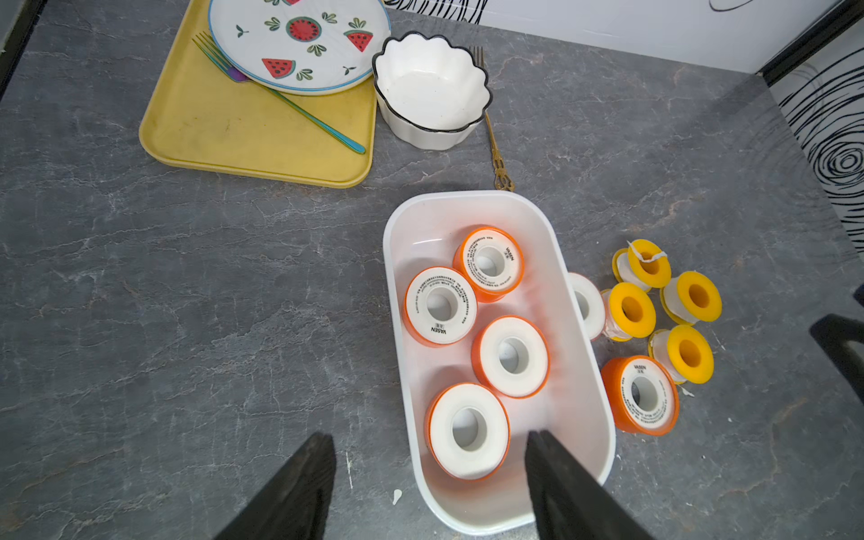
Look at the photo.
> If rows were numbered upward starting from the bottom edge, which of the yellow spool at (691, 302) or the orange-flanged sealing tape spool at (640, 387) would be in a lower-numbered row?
The orange-flanged sealing tape spool
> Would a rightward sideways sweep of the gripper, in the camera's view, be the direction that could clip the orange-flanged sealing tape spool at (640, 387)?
Yes
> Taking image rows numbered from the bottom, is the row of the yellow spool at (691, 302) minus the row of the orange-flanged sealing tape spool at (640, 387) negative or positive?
Positive
